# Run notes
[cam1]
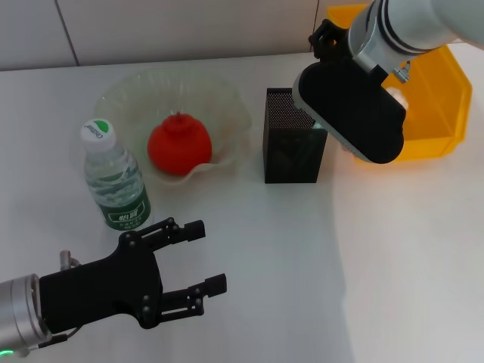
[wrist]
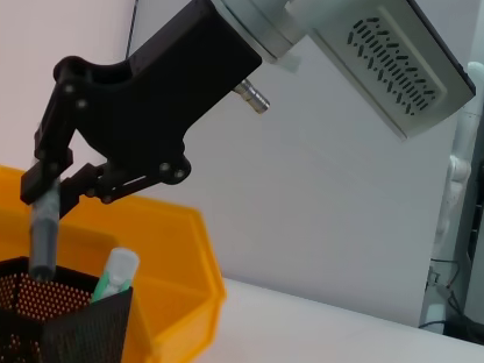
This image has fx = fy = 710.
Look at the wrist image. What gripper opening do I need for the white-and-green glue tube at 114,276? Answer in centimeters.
1.5 centimeters

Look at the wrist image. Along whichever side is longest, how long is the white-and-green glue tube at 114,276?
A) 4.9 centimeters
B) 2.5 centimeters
B

